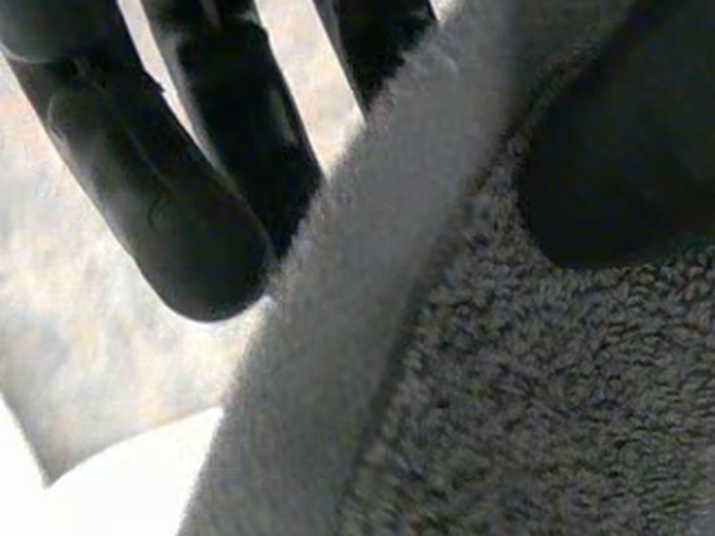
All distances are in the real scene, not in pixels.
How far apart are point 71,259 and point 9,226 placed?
0.04 meters

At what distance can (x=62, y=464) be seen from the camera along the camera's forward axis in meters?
0.62

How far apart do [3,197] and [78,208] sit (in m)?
0.05

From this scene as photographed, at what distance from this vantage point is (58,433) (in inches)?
24.55

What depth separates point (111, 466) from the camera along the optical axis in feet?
1.94

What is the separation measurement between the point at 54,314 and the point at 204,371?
0.345 feet

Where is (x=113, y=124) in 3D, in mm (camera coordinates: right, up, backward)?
(-33, 19, -123)

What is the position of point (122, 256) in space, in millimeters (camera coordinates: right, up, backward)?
(-154, 7, -599)

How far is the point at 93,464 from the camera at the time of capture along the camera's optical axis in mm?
605

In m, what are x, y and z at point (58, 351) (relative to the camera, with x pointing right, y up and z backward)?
(-0.201, -0.058, -0.612)

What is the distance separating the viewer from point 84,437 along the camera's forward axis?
0.62 m

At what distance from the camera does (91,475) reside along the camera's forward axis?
58.7 centimetres

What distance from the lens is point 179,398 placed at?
2.032 feet

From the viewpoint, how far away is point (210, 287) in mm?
122

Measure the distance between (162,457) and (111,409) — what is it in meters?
0.08

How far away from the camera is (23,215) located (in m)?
0.59

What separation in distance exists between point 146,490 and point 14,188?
0.22 meters
